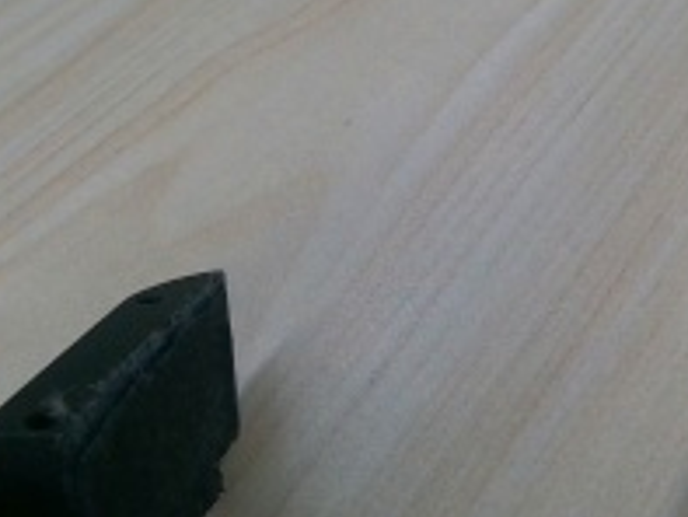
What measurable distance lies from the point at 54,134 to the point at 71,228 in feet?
0.065

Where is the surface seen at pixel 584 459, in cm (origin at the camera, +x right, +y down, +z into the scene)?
(3.2, 2.7, 9.7)

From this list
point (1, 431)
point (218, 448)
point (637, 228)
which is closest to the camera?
point (1, 431)

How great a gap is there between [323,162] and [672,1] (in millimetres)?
72

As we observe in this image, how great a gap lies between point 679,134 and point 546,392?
0.166 feet

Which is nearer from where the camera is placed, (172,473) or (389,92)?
(172,473)

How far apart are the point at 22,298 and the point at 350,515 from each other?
0.195ft

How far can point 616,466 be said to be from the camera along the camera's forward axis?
0.314 feet

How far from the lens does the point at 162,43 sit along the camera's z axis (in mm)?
143

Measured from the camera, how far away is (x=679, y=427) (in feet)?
0.317

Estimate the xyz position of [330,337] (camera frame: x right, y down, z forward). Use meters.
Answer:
(-0.001, 0.011, 0.111)

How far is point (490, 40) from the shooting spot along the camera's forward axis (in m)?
0.134

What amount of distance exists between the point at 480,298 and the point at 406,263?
12 millimetres

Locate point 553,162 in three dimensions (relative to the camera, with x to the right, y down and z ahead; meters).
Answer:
(0.034, -0.016, 0.120)

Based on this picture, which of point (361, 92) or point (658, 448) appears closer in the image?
point (658, 448)

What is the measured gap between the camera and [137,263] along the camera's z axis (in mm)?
121

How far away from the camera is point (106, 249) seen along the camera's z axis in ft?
0.404

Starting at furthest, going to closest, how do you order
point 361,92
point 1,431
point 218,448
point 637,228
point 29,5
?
point 29,5 → point 361,92 → point 637,228 → point 218,448 → point 1,431

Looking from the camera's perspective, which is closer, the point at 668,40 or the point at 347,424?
the point at 347,424

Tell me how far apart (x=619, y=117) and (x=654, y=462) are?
5.8 centimetres

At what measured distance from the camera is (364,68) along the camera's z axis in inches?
5.29

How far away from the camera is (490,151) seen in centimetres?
12.2

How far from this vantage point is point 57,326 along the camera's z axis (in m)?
0.118
